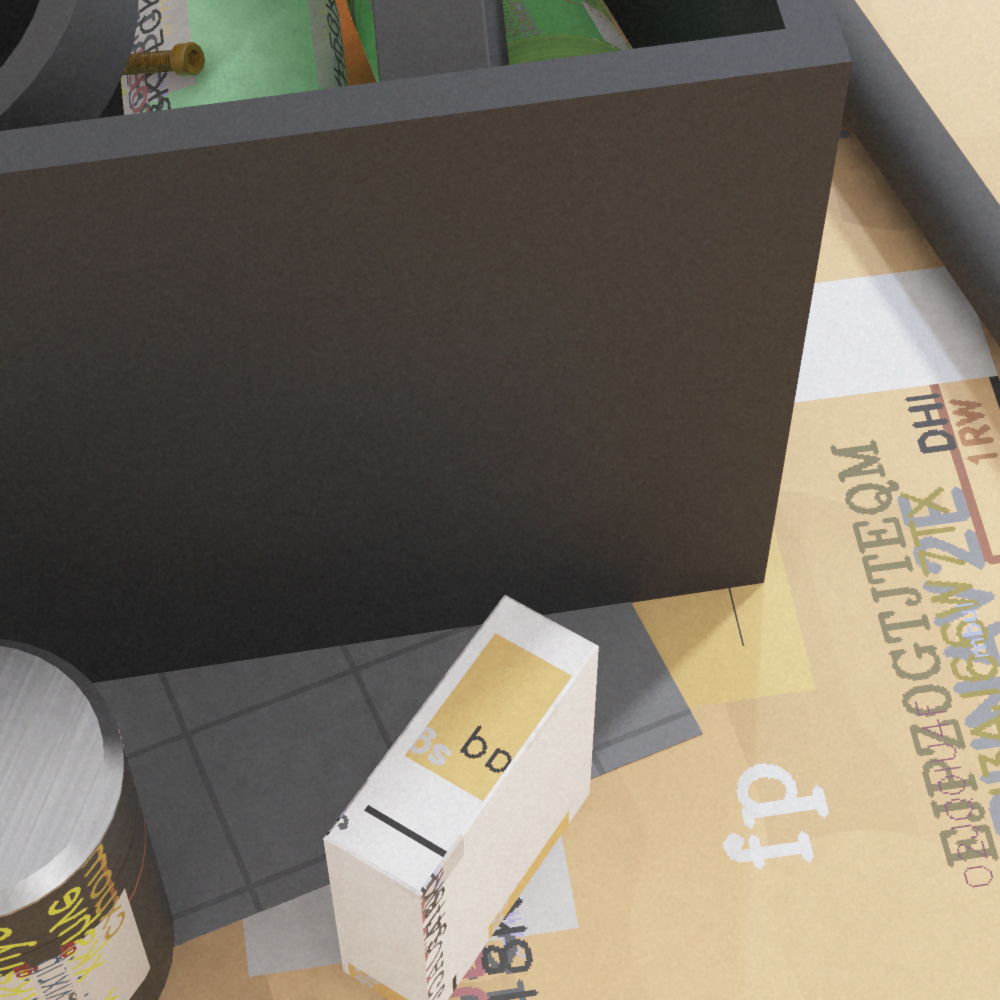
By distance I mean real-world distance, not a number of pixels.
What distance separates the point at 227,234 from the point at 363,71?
22.8 cm

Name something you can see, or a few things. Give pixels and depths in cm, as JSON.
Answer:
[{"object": "box", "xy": [464, 806], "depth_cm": 58.2}]

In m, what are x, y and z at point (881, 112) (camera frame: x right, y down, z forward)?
(0.123, -0.125, 0.785)

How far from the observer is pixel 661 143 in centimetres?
54.3

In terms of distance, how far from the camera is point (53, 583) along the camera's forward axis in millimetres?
650

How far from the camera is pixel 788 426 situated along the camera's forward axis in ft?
2.12

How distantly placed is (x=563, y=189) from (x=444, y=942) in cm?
19.4

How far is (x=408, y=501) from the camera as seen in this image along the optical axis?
0.65m

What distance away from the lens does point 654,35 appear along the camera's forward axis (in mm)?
696

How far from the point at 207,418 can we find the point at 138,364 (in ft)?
0.10

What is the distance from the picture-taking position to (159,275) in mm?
551

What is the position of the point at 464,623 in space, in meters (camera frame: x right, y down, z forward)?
(-0.010, 0.036, 0.705)

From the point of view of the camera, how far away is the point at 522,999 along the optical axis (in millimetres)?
645

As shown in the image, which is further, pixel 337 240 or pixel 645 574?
pixel 645 574

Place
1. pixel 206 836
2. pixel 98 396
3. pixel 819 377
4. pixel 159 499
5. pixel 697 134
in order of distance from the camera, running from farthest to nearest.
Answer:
1. pixel 819 377
2. pixel 206 836
3. pixel 159 499
4. pixel 98 396
5. pixel 697 134

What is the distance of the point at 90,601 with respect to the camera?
660 millimetres

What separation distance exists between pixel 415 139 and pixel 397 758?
0.15m

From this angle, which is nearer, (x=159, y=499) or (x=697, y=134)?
(x=697, y=134)
